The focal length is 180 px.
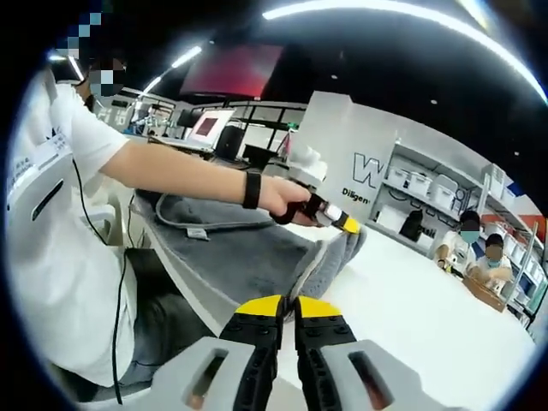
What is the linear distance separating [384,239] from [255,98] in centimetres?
101.9

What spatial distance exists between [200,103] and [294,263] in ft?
21.23

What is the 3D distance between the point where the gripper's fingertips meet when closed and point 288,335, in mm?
73

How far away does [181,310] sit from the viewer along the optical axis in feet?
0.90

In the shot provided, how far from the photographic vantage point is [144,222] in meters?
0.24

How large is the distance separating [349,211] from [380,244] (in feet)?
7.05

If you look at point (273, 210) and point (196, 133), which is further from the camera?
point (196, 133)

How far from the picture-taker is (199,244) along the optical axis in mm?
251

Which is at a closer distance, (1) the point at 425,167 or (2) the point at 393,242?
(2) the point at 393,242

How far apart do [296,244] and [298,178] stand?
0.503 feet

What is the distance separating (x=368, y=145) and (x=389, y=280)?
2.77m

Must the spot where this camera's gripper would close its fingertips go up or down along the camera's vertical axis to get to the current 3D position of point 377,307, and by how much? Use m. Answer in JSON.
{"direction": "down", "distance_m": 0.102}

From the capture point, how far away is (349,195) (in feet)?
9.11

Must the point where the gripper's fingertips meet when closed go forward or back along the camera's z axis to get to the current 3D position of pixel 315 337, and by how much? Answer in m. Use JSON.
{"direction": "back", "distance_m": 0.064}

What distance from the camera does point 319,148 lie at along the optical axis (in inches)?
114.75

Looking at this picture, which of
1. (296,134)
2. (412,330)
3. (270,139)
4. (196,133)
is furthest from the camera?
(270,139)

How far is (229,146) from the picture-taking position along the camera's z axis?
287.4 cm

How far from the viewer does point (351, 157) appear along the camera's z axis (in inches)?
106.75

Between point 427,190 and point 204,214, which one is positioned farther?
point 427,190

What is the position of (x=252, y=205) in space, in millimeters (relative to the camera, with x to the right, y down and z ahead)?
(-51, -15, 290)

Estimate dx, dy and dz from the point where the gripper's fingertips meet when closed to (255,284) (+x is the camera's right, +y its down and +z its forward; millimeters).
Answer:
(-47, 34, 87)

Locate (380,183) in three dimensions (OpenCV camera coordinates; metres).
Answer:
(1.180, -0.373, 1.959)

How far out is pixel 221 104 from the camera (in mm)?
4725

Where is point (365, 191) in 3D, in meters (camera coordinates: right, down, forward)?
(1.293, -0.364, 2.652)

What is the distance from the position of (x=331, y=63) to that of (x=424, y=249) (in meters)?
2.81

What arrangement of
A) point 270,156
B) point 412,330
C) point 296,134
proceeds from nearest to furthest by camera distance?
1. point 412,330
2. point 296,134
3. point 270,156

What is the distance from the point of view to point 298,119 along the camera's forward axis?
12.439 ft
